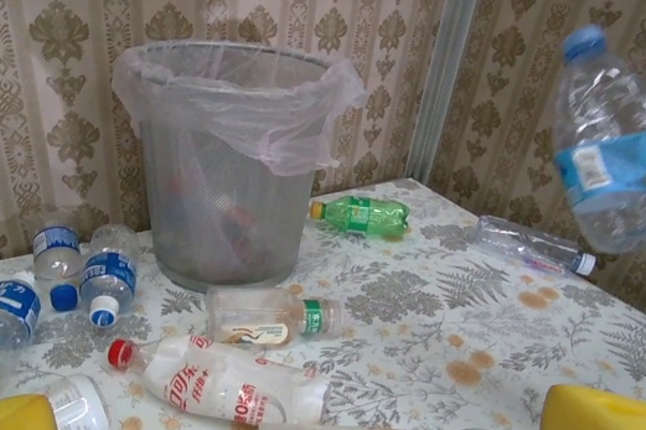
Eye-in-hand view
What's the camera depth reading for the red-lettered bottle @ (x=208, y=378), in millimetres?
The camera is 473 mm from the red-lettered bottle @ (x=208, y=378).

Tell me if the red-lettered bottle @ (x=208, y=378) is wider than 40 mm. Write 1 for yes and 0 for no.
1

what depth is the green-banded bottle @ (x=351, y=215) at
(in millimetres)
Roughly 788 mm.

